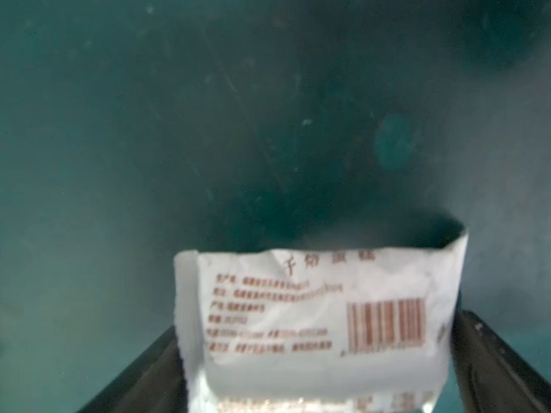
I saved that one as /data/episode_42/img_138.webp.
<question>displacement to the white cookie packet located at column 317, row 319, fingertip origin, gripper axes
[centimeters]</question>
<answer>0.1 cm to the left, 1.6 cm up, 0.7 cm back</answer>
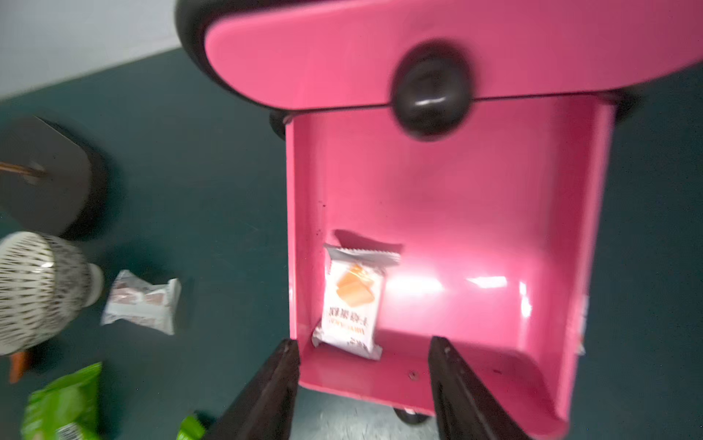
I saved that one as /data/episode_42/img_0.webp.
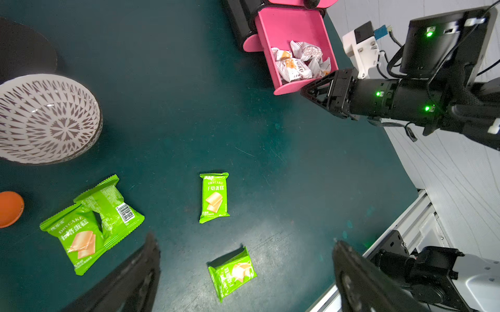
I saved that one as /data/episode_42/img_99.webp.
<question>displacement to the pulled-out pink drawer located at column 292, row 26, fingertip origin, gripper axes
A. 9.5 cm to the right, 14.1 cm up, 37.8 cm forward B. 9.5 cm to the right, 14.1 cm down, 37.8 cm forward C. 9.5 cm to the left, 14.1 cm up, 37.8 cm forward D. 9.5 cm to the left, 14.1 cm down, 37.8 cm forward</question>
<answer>A</answer>
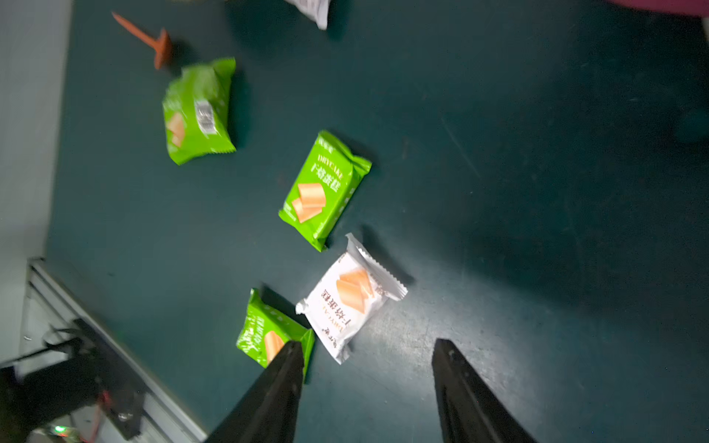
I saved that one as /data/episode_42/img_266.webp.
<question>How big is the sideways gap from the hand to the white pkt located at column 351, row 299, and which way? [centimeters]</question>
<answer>0.6 cm to the left</answer>
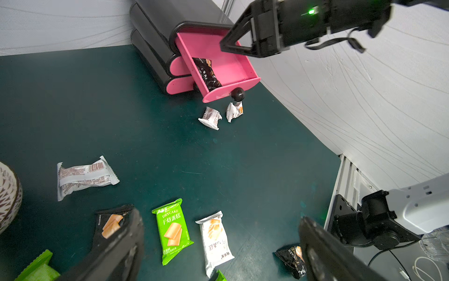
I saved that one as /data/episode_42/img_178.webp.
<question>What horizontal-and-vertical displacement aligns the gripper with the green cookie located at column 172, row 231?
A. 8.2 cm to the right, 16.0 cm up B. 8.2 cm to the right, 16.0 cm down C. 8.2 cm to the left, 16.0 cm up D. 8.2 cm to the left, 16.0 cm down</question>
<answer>D</answer>
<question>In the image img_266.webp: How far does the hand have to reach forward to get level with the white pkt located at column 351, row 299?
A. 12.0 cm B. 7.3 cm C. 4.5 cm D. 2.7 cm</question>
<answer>B</answer>
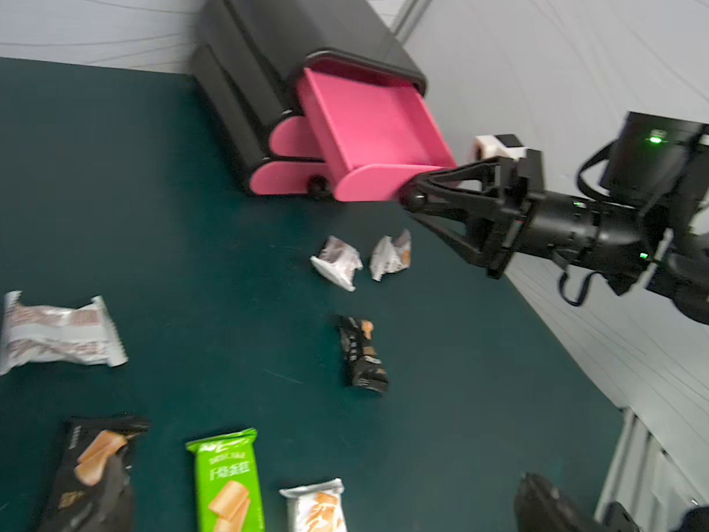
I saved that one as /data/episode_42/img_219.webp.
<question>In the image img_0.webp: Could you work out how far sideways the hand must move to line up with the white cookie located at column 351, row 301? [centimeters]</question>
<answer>0.4 cm to the left</answer>
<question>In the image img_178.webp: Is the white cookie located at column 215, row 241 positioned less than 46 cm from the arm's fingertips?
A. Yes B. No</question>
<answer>A</answer>
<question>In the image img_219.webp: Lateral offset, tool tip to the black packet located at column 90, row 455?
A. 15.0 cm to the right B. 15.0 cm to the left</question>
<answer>B</answer>
